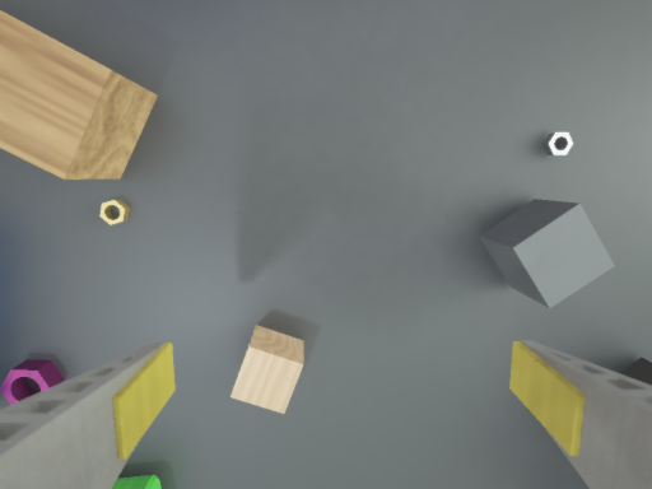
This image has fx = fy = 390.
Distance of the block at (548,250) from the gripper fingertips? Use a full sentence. The block at (548,250) lies roughly 9.4 cm from the fingertips.
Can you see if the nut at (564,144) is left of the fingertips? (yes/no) No
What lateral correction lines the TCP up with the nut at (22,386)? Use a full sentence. The side-to-side move that centers the gripper on the nut at (22,386) is 14.6 cm left.
